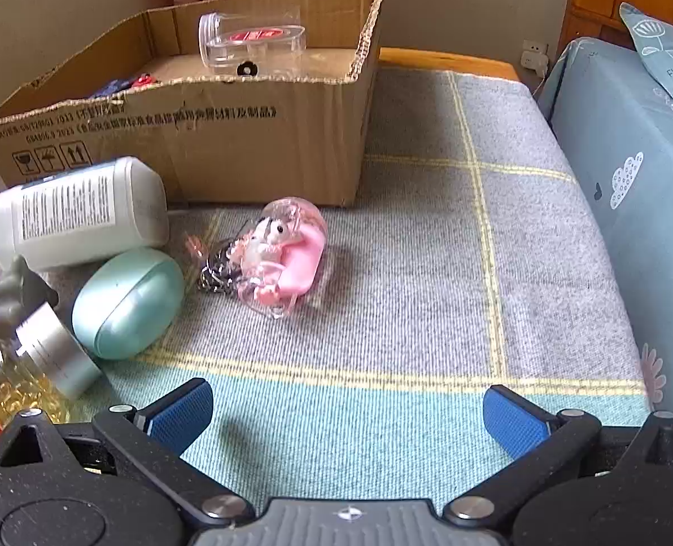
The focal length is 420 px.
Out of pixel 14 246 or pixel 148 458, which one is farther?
pixel 14 246

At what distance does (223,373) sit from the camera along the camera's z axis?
0.547 feet

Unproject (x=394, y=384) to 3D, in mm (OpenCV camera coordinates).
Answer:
(23, 44, 162)

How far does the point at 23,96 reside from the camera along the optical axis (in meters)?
0.226

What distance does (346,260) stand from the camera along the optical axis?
8.08 inches

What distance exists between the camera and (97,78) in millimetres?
309

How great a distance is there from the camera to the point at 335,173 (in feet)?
0.675

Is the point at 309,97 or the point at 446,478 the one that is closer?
the point at 446,478

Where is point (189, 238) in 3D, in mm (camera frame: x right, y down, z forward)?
(-77, -19, 211)

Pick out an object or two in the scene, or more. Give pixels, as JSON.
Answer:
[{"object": "small toy", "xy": [130, 82]}]

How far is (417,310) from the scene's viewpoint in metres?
0.184

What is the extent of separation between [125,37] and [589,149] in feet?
2.986

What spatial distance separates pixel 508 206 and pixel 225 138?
0.162m

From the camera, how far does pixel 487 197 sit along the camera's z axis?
0.236 m

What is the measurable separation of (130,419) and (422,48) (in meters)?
1.401

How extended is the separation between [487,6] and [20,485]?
1425mm

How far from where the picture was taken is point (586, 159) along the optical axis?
814 mm

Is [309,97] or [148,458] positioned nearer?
[148,458]
